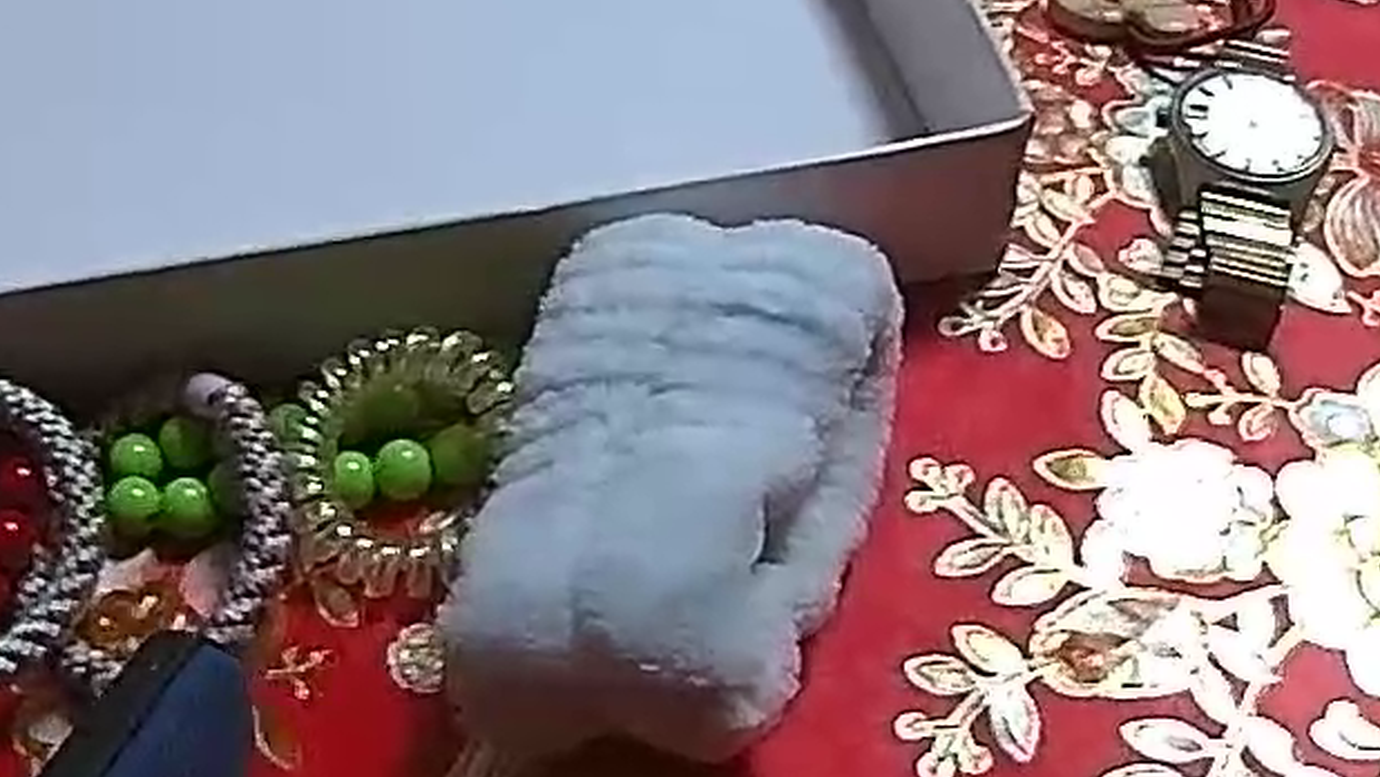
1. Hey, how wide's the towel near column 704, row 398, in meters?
approximately 0.049 m
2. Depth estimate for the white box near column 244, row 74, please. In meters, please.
approximately 0.298 m
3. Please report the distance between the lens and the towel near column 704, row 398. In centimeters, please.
approximately 18.3 cm
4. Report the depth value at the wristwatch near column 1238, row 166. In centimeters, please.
approximately 26.6 cm
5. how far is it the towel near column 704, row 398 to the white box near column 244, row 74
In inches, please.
approximately 6.9 in
